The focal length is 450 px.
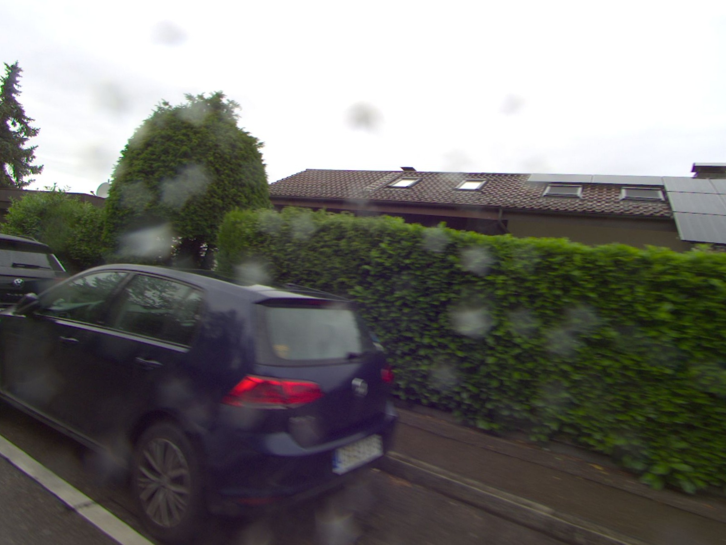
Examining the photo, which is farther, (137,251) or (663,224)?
(663,224)

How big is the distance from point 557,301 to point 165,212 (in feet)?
21.8

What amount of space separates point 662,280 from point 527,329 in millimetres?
1237

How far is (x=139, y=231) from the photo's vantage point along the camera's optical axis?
8.08 metres

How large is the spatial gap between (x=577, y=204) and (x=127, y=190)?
418 inches

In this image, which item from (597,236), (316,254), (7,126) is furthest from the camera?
(7,126)

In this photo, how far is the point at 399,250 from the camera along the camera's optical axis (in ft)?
17.7

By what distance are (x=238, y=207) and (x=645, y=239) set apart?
33.6 feet

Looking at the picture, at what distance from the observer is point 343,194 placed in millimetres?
14971

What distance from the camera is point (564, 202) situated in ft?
39.2

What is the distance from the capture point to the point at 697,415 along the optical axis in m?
3.85

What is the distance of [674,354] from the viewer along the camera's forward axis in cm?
395

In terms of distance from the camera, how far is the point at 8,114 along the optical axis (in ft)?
60.6

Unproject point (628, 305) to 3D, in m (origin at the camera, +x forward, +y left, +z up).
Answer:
(4.18, -2.46, -0.29)

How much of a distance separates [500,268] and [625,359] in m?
1.39

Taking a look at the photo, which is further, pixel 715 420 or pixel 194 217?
pixel 194 217

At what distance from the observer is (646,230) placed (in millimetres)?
11739

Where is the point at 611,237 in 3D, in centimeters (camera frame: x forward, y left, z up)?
(1214, -668, 90)

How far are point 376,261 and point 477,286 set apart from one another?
1.35 meters

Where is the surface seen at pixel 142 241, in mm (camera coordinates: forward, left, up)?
(8188, 4059, 538)

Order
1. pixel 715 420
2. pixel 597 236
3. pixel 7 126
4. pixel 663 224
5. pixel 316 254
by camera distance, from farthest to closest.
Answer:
pixel 7 126 > pixel 597 236 > pixel 663 224 > pixel 316 254 > pixel 715 420

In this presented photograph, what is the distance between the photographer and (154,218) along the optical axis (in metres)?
8.19

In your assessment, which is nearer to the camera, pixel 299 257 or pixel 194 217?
pixel 299 257
